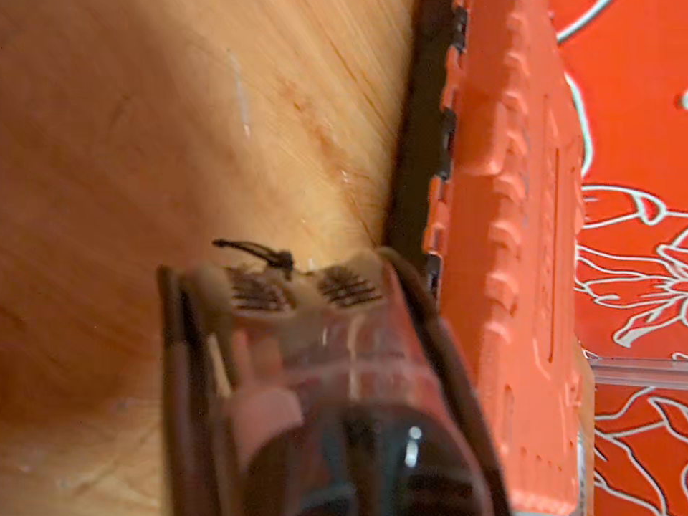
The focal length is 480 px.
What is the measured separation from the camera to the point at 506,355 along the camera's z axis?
184 millimetres

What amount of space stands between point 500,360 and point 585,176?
1.049 ft

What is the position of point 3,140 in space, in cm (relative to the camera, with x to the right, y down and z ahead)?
(-6.9, -2.2, 9.6)

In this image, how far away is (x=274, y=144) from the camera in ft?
0.54

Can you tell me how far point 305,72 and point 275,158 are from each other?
0.129ft

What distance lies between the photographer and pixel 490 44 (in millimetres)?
225

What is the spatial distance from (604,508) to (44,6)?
924 mm

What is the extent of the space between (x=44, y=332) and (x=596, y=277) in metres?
0.62

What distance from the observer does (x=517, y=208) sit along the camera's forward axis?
0.20 meters

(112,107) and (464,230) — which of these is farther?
(464,230)

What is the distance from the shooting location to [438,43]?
24.0 centimetres

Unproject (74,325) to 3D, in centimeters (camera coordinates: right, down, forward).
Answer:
(-6.0, 1.4, 10.5)

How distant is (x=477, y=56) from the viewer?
0.23 metres

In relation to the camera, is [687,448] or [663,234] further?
[687,448]

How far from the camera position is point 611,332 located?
0.73 metres

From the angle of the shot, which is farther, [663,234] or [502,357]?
[663,234]

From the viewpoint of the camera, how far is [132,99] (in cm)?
12.1
